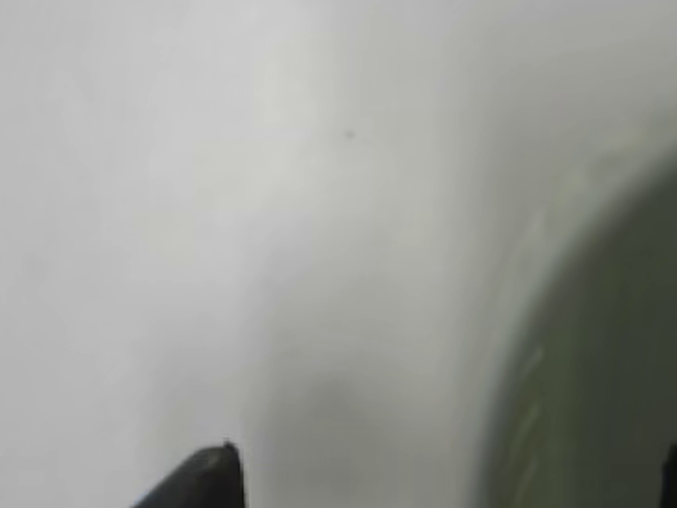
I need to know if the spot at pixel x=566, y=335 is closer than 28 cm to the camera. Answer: yes
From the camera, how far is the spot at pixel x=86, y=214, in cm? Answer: 17.5 cm
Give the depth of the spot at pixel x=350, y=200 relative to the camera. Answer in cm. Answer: 16.7 cm
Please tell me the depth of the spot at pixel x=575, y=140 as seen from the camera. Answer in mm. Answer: 158 mm
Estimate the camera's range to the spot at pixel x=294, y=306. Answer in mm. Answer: 171 mm
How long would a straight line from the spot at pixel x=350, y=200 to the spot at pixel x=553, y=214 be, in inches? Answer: 1.4 in
